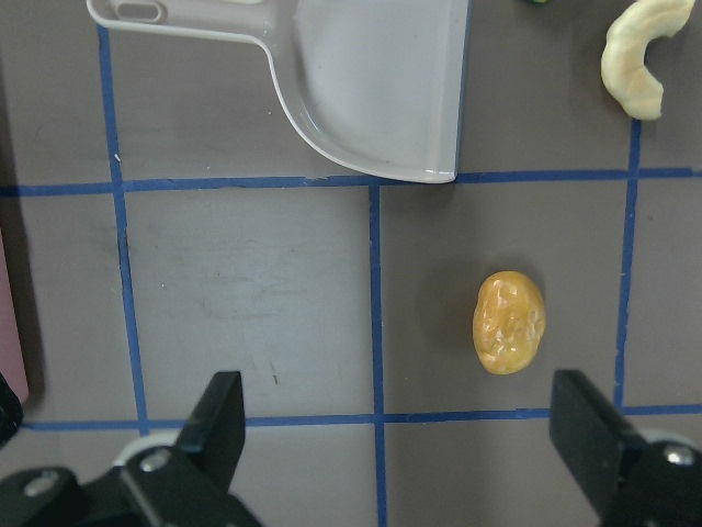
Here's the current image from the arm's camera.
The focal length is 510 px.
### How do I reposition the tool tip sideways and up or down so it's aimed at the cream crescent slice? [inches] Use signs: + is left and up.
(-8.6, +7.0)

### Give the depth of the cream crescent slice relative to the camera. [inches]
16.6

